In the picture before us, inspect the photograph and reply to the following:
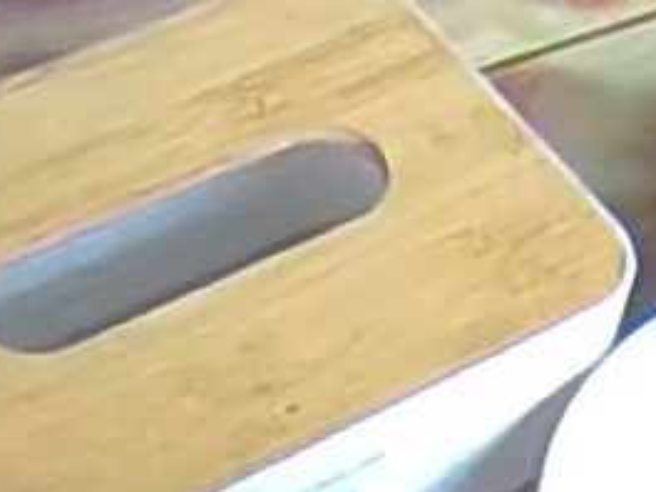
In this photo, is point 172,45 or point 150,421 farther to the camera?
point 172,45

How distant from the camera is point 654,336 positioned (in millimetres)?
430

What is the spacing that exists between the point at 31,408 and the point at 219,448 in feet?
0.124

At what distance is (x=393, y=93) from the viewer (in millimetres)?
422

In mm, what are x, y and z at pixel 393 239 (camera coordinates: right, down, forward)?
(14, -1, 393)

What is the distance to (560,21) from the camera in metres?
0.575

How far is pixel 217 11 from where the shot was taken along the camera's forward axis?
17.20 inches

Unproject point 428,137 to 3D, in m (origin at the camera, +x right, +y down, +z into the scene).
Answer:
(0.022, -0.023, 0.412)

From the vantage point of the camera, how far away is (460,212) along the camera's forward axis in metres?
0.397

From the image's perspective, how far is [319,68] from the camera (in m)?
0.426

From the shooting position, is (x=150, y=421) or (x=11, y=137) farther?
(x=11, y=137)

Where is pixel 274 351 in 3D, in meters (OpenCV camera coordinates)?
(-0.010, 0.021, 0.374)

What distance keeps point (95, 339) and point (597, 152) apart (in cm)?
20.3

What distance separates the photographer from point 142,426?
14.29 inches

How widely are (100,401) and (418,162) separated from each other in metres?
0.089

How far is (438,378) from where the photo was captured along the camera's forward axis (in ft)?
1.219

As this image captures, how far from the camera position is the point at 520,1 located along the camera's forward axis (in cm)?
57.9

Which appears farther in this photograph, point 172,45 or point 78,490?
point 172,45

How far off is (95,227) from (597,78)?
0.690ft

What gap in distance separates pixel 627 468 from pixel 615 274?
5.9 cm

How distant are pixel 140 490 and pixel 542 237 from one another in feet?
0.329
